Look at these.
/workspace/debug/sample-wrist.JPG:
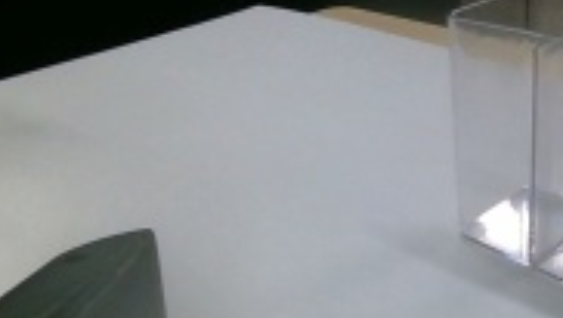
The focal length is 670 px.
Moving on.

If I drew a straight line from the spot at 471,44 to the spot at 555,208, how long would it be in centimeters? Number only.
6.9
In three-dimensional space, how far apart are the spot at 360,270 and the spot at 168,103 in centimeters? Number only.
25.7
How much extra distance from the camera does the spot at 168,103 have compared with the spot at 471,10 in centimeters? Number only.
24.2
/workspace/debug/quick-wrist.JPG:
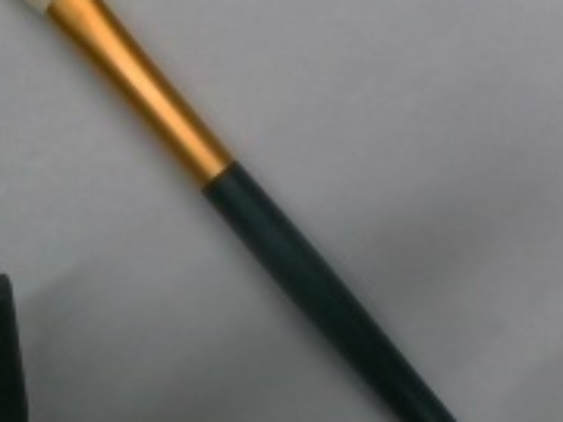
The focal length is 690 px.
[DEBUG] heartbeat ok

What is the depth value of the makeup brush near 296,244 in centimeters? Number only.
11.1
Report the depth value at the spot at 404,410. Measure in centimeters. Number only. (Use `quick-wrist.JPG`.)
11.3
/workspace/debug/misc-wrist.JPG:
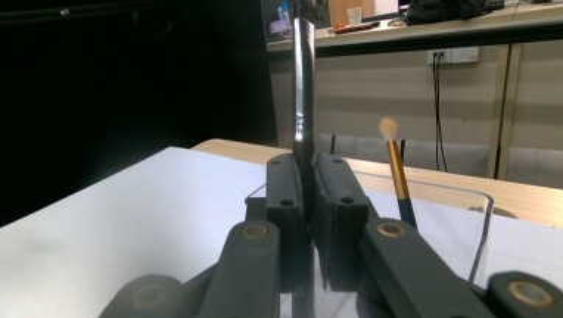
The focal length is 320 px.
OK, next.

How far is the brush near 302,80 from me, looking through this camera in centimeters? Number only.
9.5
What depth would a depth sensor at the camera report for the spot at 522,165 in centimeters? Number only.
146.7
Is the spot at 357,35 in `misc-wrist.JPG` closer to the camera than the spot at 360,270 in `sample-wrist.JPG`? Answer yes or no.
No
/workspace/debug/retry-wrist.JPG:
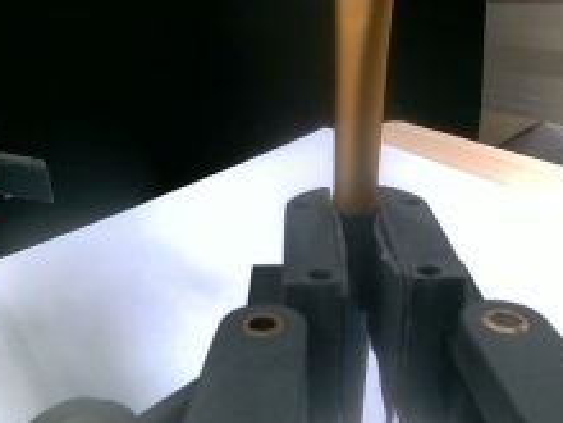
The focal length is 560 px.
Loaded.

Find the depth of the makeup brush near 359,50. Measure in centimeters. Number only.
8.6
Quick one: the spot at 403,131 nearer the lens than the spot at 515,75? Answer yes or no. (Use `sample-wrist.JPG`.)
No
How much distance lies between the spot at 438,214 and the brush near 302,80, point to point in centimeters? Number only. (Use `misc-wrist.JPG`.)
13.8
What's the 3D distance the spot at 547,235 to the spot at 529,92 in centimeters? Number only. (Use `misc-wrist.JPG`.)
116.9
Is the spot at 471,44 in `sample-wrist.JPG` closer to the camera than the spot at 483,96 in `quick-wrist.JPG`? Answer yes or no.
No
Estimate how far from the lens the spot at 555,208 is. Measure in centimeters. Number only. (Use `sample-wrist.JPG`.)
23.9
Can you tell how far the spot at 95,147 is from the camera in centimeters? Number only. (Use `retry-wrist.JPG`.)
128.5
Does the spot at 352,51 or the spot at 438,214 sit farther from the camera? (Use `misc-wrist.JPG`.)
spot at 352,51
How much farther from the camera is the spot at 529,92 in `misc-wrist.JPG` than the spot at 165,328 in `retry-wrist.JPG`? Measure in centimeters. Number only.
78.4
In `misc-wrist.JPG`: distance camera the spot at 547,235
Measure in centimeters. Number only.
26.1
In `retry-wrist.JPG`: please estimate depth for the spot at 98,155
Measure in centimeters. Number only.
129.3
